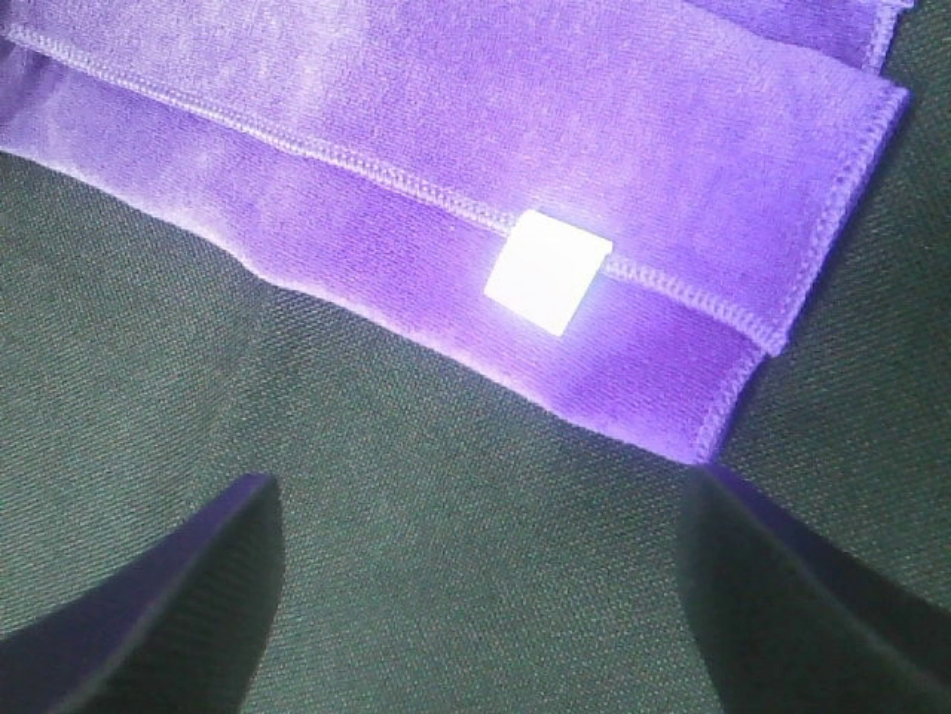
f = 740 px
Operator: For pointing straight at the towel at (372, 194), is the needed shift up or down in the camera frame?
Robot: up
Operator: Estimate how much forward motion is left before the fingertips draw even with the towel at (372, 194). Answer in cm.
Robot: 12.4
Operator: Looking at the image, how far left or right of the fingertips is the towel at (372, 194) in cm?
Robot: left 2.9
